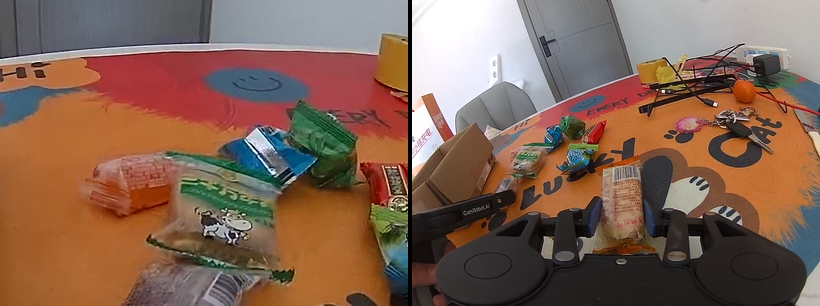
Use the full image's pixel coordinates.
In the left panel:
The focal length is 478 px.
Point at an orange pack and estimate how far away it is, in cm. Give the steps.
Location: (128, 189)
Edges: (123, 156), (139, 212)
Span in pixels = √((139 - 123)² + (212 - 156)²) = 58 px
True span ≈ 2.9 cm
Depth = focal length × true span / span in pixels = 478 × 2.9 / 58 = 23.9 cm
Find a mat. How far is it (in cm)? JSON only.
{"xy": [54, 251], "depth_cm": 21.4}
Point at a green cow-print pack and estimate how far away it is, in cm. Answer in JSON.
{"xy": [220, 219], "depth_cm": 20.0}
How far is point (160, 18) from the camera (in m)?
1.84
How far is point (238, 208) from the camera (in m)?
0.21
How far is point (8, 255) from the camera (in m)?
0.21
